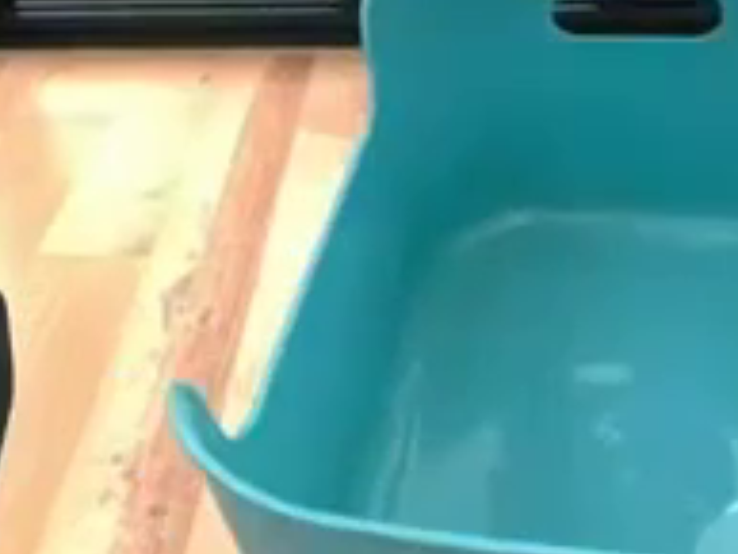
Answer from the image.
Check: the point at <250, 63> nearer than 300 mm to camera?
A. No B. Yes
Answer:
A. No
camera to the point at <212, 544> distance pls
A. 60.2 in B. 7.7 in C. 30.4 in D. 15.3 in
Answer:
D. 15.3 in
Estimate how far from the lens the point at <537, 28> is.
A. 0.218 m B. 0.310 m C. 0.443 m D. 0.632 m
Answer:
C. 0.443 m
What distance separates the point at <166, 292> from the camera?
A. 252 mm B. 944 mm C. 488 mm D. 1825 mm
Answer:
C. 488 mm
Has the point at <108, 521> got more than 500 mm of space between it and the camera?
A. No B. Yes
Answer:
A. No
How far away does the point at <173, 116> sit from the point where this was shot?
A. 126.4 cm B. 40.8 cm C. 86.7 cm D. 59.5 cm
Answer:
D. 59.5 cm
